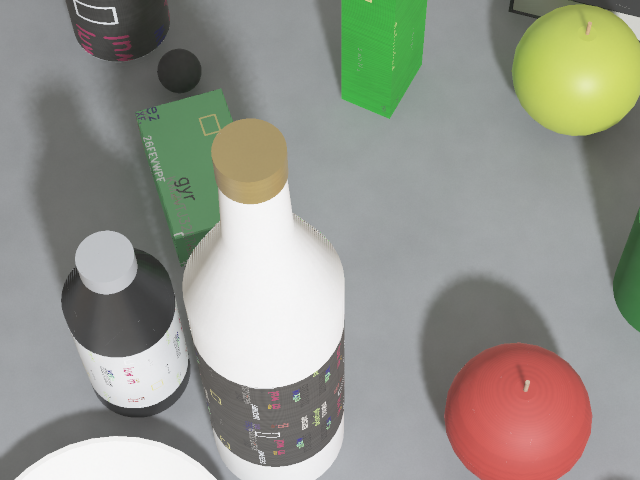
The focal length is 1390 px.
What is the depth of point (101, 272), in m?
0.700
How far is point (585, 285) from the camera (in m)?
0.855
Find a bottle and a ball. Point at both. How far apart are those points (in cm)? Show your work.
Bottle: pixel (267, 317), depth ≈ 61.7 cm
Ball: pixel (179, 70), depth ≈ 90.5 cm
Offset in the image plane ≈ 16.0 cm
Depth offset = 90.5 − 61.7 = 28.8 cm
Total distance = √(offset in the image plane² + depth offset²) = √(16.0² + 28.8²) = 32.9 cm
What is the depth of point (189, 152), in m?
0.863
